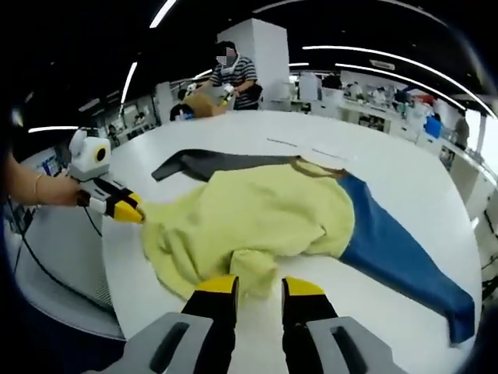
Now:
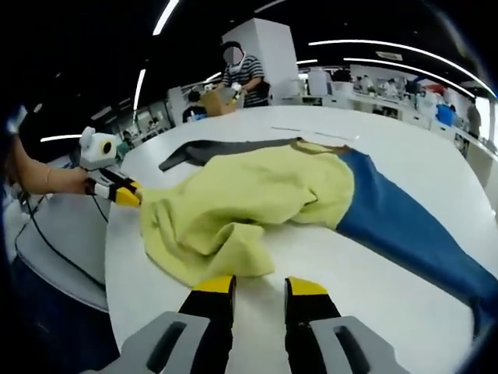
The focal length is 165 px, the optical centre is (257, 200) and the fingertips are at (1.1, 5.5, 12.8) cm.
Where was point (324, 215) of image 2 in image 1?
[329, 245]
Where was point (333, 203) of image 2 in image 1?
[336, 233]
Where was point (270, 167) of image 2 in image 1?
[274, 190]
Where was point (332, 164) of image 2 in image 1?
[333, 190]
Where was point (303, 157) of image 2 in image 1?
[304, 179]
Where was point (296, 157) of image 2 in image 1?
[298, 179]
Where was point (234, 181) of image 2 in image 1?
[242, 205]
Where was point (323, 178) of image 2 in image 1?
[325, 205]
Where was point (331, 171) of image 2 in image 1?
[332, 199]
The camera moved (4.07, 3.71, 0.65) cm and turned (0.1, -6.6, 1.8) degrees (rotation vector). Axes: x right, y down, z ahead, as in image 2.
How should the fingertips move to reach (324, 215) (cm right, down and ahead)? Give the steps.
In image 1: (329, 245)
Lens distortion: too large to triangulate
Estimated depth ≈ 16.0 cm
Right of the camera ≈ 7.0 cm
Down from the camera ≈ 1.5 cm
Offset = (right, down, depth) - fingertips = (7.0, 1.5, 16.0) - (1.1, 5.5, 12.8) = (5.9, -4.0, 3.2) cm
Would the fingertips close on that exact spot? no
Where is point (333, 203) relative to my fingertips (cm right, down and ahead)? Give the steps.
In image 1: (336, 233)
Lens distortion: too large to triangulate
Estimated depth ≈ 17.0 cm
Right of the camera ≈ 8.4 cm
Down from the camera ≈ 0.3 cm
Offset = (right, down, depth) - fingertips = (8.4, 0.3, 17.0) - (1.1, 5.5, 12.8) = (7.3, -5.2, 4.2) cm
Would the fingertips close on that exact spot? no
